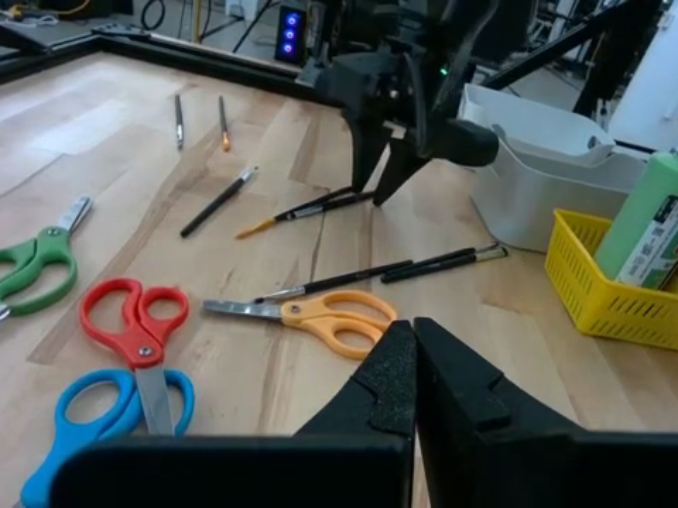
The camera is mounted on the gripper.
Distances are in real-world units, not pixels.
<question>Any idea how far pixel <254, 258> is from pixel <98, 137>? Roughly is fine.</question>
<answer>About 236 millimeters apart.</answer>
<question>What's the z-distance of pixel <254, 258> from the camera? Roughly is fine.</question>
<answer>Close to 339 millimeters.</answer>
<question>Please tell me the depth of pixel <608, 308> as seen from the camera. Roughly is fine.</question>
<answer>Looks like 318 millimeters.</answer>
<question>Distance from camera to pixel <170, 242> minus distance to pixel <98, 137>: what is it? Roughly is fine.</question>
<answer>Approximately -117 millimeters.</answer>
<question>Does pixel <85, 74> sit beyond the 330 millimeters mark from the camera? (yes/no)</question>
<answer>yes</answer>
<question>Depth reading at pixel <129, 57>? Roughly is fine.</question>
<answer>Maybe 695 millimeters.</answer>
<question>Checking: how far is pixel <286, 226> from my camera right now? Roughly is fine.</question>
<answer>That's 384 millimeters.</answer>
